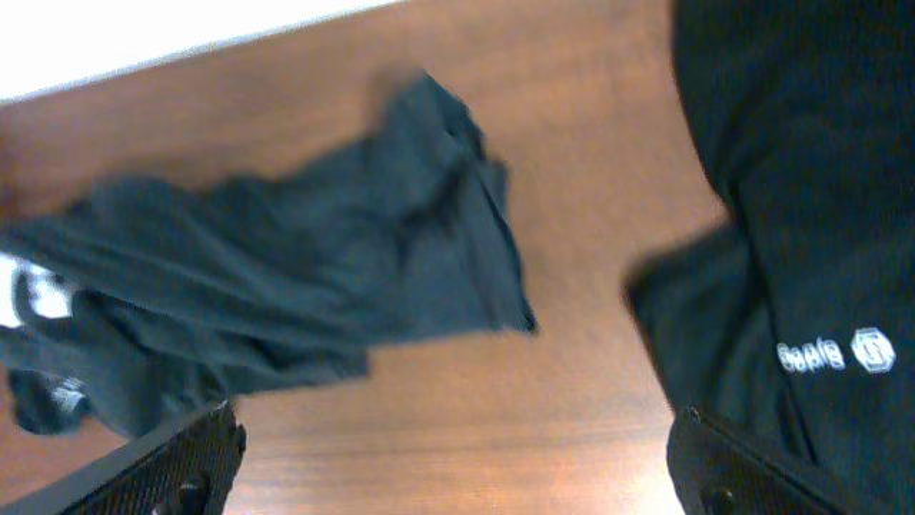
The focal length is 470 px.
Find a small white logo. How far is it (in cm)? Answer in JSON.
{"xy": [872, 348], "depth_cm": 32.0}
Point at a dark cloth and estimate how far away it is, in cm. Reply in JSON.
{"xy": [249, 279], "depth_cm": 38.7}
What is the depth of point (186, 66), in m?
0.459
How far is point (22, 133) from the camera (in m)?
0.485
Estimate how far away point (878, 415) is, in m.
0.315
